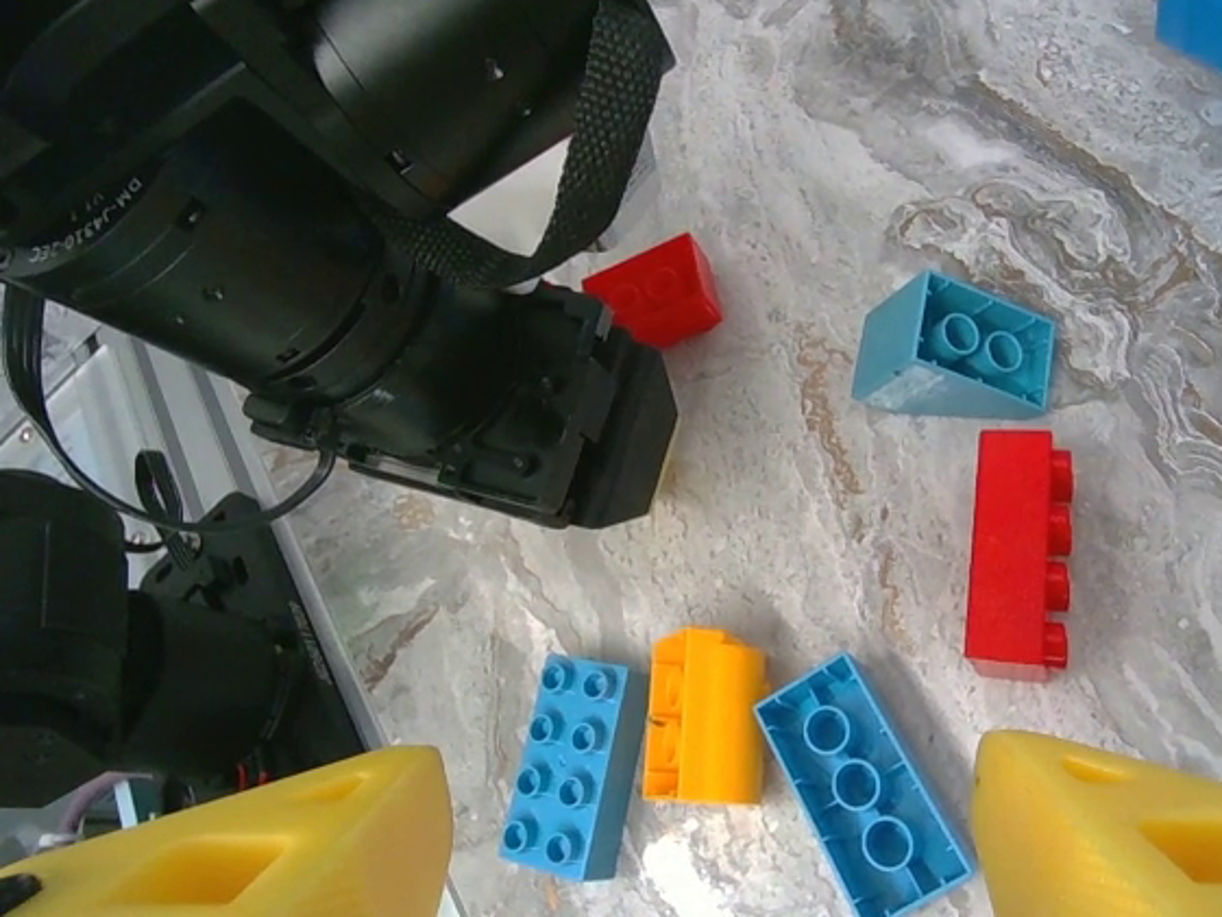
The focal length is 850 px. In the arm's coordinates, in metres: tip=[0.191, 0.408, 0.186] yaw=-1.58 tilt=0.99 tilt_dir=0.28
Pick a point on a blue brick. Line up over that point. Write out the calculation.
Blue brick: pixel (894, 848)
Where the gripper would land: (946, 843)
Offset right in the image ≈ -0.013 m
Offset up in the image ≈ 0.000 m
Image right, in the arm's axes = (cos(yaw), sin(yaw)) = (cos(-1.58), sin(-1.58)) = (-0.009, -1.000)
Image up, in the arm's axes = (-sin(yaw), cos(yaw)) = (1.000, -0.009)
Move = offset right * image right + offset up * image up = -0.013 * (-0.009, -1.000) + 0.000 * (1.000, -0.009) = (0.000, 0.013) m
New position = tip + move = (0.191, 0.408) + (0.000, 0.013) = (0.191, 0.421) m
Distance to move = sqrt(0.000^2 + 0.013^2) = 0.013 m
Lined up to begin with (within 0.02 m)? 0.013 < 0.02, so yes
